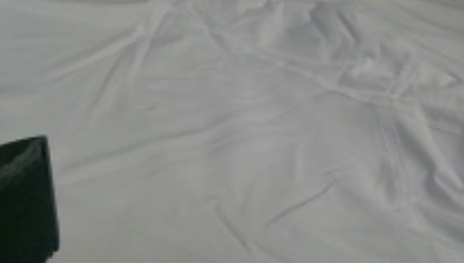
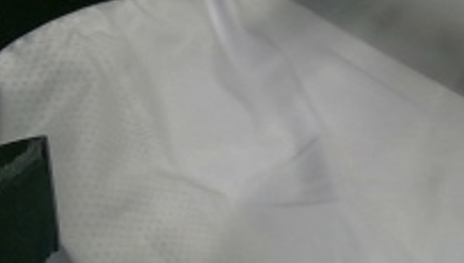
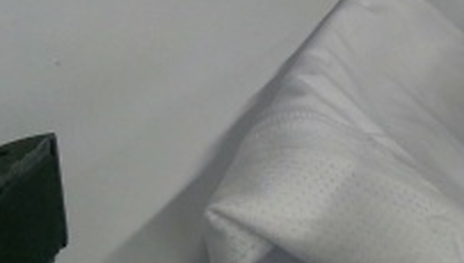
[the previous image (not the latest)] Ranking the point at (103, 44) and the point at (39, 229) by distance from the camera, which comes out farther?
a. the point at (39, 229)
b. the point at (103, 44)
b. the point at (103, 44)

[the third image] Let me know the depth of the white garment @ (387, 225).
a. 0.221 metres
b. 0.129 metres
b. 0.129 metres

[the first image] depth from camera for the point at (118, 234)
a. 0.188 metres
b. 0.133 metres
a. 0.188 metres

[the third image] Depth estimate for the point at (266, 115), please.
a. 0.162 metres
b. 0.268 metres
a. 0.162 metres

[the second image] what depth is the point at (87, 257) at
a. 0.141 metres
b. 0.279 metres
a. 0.141 metres

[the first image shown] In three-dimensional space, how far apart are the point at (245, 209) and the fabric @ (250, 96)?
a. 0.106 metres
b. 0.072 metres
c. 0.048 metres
b. 0.072 metres

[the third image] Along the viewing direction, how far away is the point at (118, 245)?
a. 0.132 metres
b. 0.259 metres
a. 0.132 metres

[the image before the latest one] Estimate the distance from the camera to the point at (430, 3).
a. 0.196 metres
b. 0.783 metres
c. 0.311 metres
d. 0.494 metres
c. 0.311 metres

